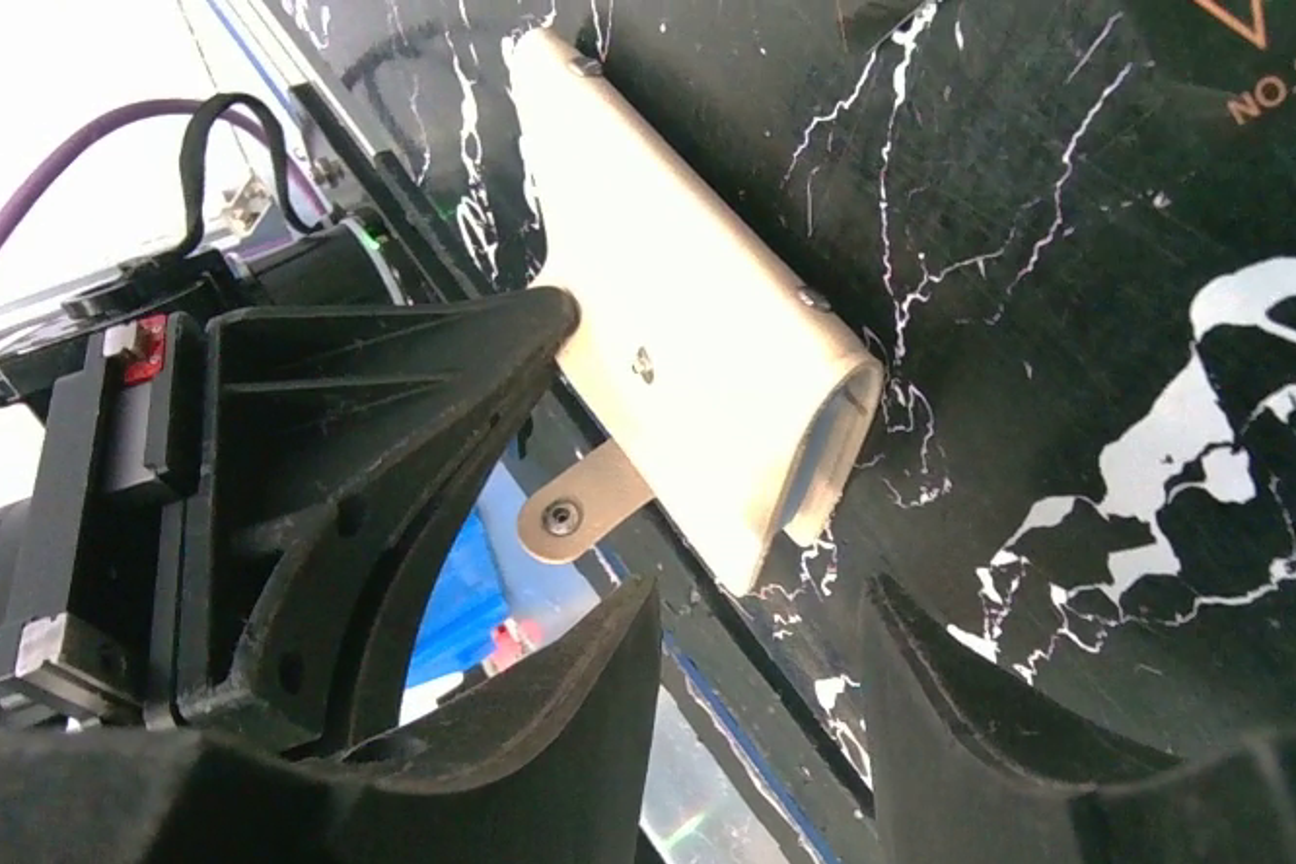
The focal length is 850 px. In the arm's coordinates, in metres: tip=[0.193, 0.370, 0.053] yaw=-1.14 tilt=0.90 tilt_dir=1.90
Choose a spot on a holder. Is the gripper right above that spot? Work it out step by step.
Holder: pixel (701, 390)
Going straight down, the gripper lands at: (905, 486)
Error right in the picture ≈ -0.038 m
Error up in the picture ≈ 0.012 m
Picture right, in the arm's axes = (cos(yaw), sin(yaw)) = (cos(-1.14), sin(-1.14)) = (0.418, -0.909)
Picture up, in the arm's axes = (-sin(yaw), cos(yaw)) = (0.909, 0.418)
Move = error right * picture right + error up * picture up = -0.038 * (0.418, -0.909) + 0.012 * (0.909, 0.418) = (-0.005, 0.040) m
Goal = tip + move = (0.193, 0.370) + (-0.005, 0.040) = (0.188, 0.410) m
Length of the move = sqrt((-0.005)^2 + 0.040^2) = 0.040 m
Lined up (within 0.02 m)? 0.040 >= 0.02, so no
